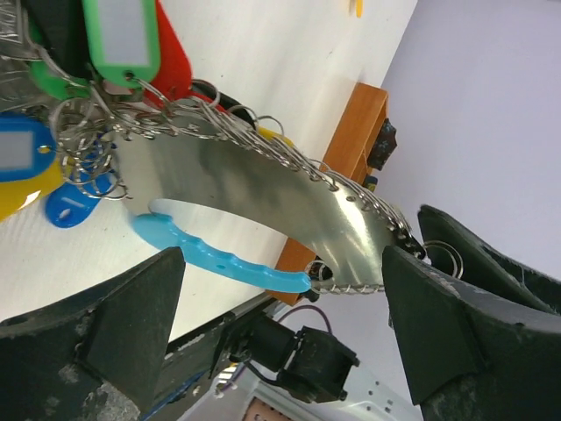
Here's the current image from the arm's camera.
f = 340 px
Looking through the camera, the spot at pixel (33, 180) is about 0.117m away.
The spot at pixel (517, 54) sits 0.678m from the camera.
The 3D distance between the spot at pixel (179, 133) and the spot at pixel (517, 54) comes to 0.798m.
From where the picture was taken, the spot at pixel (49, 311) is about 0.082m away.
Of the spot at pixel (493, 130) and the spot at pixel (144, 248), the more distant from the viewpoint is the spot at pixel (493, 130).
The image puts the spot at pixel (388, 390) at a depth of 0.451m.
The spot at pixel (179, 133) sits 0.128m from the camera.
